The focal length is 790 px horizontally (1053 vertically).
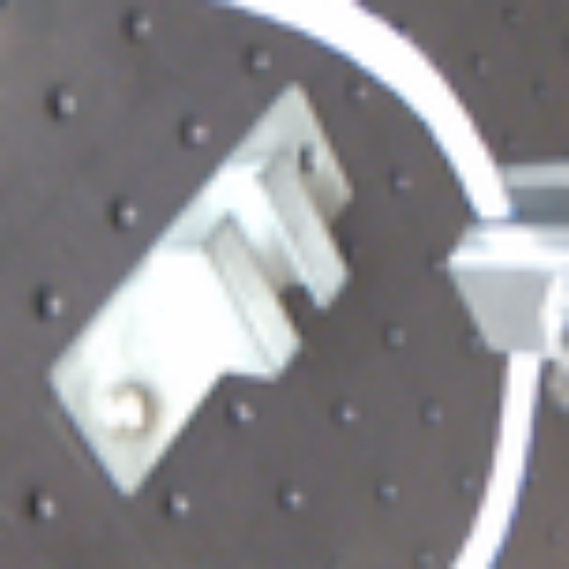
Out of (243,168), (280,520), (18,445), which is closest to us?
(18,445)

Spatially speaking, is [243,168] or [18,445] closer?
[18,445]

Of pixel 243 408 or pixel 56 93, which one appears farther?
pixel 243 408

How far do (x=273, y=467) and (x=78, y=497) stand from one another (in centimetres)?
5.5

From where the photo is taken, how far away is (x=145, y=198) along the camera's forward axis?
190 mm

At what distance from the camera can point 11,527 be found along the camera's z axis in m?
0.171

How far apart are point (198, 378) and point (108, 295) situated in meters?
0.028

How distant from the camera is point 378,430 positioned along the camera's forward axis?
0.763 feet

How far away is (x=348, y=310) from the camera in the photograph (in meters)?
0.226

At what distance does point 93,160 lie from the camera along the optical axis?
18.2 centimetres

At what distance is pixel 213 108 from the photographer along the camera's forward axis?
201mm

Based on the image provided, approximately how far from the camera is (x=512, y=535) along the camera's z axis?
269 mm

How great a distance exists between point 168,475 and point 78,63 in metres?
0.079

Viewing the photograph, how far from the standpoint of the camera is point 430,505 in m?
0.245

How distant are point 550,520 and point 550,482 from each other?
0.037ft

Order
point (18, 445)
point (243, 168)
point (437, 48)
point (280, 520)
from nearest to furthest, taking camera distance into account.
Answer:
point (18, 445), point (243, 168), point (280, 520), point (437, 48)

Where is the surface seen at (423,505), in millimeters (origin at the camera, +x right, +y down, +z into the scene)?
(44, 53, 243)

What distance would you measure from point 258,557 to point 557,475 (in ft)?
0.441

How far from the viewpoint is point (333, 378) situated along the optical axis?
0.731ft

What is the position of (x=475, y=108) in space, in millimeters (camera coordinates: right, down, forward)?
(64, -44, 257)

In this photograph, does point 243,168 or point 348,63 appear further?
point 348,63

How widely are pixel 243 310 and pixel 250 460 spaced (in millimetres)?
46

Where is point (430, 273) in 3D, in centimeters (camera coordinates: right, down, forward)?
(4.6, -0.3, 24.5)
